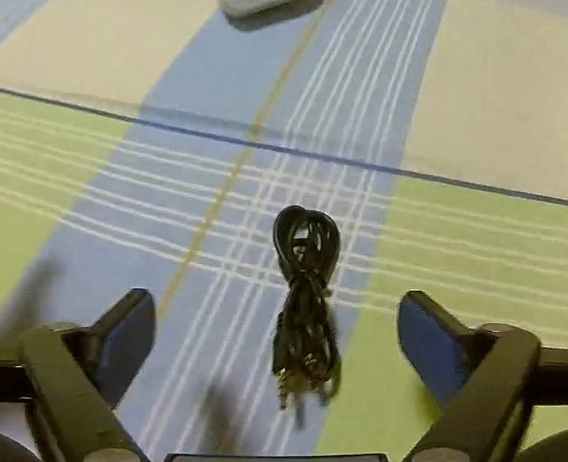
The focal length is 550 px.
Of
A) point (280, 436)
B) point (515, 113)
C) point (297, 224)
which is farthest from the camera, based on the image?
point (515, 113)

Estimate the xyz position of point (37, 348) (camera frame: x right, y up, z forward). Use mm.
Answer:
(-41, -21, 88)

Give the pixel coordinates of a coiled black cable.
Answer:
[306, 300]

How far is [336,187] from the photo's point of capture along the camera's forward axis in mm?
260

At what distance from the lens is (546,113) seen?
0.918 feet

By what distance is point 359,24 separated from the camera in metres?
0.336

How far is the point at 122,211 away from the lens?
0.848ft

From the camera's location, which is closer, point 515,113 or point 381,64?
point 515,113

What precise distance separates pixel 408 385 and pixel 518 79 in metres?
0.195

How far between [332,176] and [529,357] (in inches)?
7.30

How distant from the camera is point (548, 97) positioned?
0.287 metres

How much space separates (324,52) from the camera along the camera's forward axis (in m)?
0.320

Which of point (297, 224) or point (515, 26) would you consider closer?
point (297, 224)

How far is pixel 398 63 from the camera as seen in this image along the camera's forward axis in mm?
311

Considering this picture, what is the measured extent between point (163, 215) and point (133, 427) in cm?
10.1

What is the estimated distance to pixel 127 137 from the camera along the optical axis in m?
0.289

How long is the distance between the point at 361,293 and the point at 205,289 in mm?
63

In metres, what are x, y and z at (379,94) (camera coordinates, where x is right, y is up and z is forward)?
(0.052, 0.073, 0.295)
